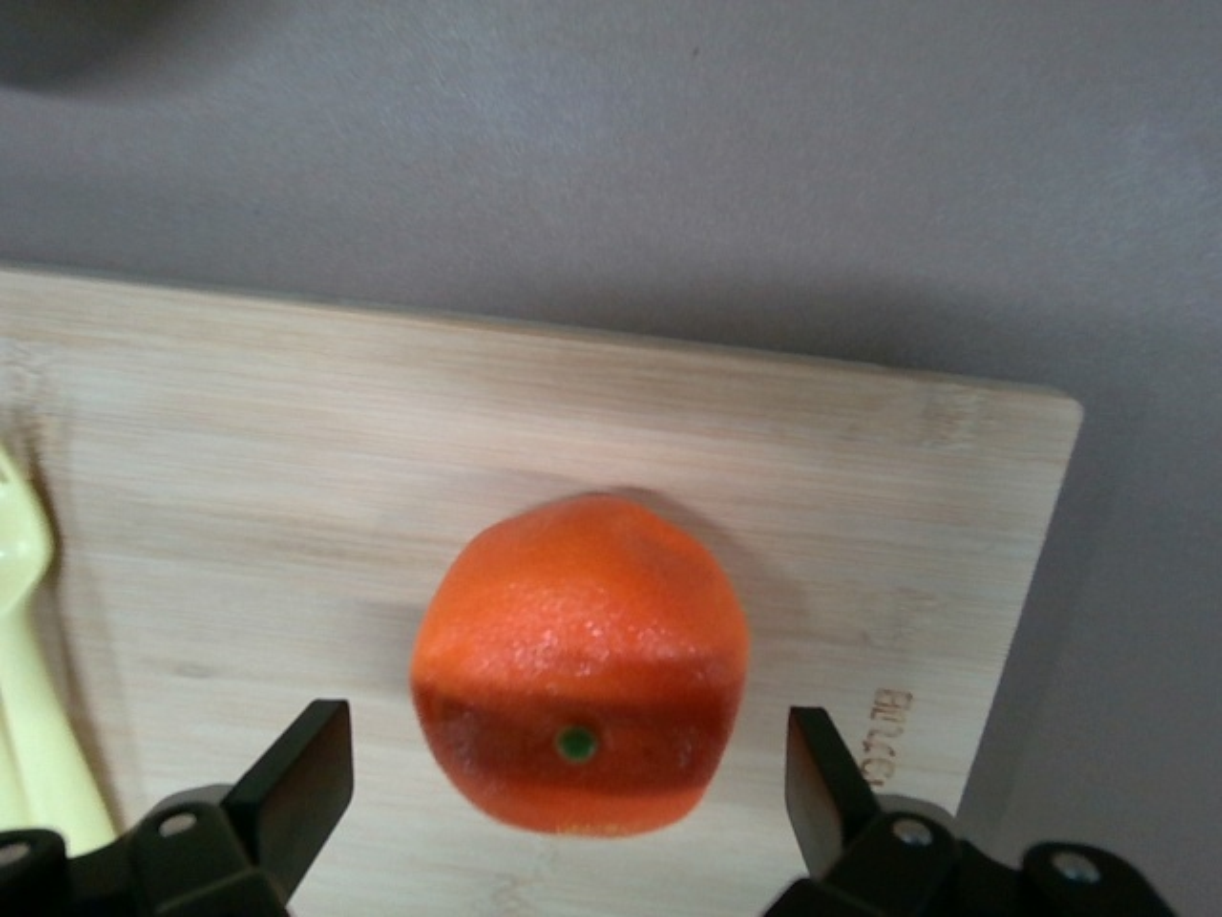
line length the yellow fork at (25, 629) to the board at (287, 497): 8.7 centimeters
